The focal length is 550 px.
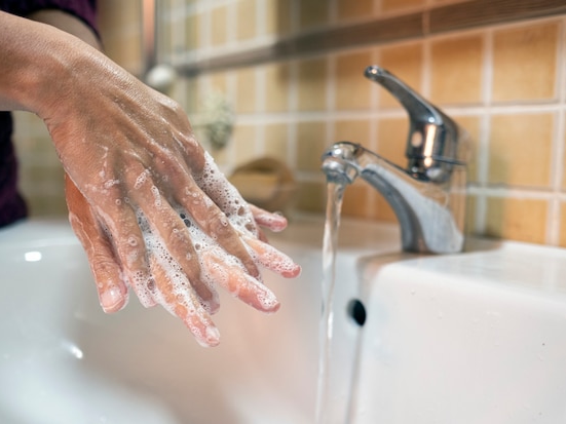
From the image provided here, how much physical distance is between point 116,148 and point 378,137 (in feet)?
1.20

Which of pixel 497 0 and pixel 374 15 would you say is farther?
pixel 374 15

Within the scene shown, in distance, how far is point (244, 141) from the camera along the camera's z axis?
0.80 metres

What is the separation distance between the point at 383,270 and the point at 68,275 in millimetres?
308

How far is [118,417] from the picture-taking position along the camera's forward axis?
18.3 inches

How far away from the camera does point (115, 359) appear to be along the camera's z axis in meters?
0.51

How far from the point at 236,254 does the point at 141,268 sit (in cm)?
6

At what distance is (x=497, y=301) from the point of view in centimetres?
37

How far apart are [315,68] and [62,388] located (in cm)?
47

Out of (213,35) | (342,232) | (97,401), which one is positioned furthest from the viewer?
(213,35)

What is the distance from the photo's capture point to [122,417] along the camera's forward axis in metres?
0.47

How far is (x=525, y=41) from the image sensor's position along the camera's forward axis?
51cm

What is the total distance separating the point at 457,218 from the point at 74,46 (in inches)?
13.7

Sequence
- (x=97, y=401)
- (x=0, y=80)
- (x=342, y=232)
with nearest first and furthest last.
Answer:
(x=0, y=80) → (x=97, y=401) → (x=342, y=232)

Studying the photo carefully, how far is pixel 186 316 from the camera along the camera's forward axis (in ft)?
1.06

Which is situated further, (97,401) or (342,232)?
(342,232)

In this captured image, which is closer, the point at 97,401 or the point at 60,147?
the point at 60,147

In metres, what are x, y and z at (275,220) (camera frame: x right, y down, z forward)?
(-0.01, 0.01, 0.42)

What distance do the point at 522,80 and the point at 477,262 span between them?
182 millimetres

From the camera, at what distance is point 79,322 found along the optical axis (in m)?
0.53

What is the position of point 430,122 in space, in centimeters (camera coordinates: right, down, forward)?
(13, -8, 47)

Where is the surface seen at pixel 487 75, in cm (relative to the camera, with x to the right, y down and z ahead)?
(20, -13, 53)

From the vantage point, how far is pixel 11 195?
0.65 metres
